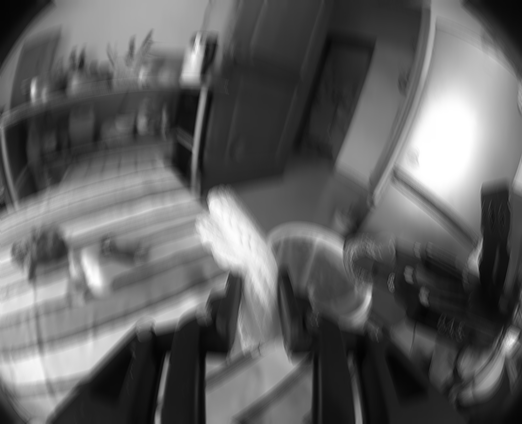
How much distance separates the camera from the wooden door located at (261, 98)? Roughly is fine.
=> roughly 1.10 metres
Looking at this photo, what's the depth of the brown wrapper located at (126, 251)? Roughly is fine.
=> roughly 0.22 metres
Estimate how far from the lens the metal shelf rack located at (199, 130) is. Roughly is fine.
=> roughly 0.89 metres
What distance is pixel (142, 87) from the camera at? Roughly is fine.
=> roughly 0.61 metres
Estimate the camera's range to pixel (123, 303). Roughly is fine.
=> roughly 0.18 metres
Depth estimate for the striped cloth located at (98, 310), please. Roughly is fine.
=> roughly 0.16 metres
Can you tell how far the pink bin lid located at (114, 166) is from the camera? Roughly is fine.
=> roughly 0.75 metres
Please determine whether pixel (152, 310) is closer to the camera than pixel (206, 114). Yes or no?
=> yes
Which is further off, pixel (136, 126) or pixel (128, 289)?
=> pixel (136, 126)
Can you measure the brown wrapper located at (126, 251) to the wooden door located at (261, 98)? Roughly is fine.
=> roughly 1.23 metres
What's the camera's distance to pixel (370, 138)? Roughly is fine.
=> roughly 1.99 metres
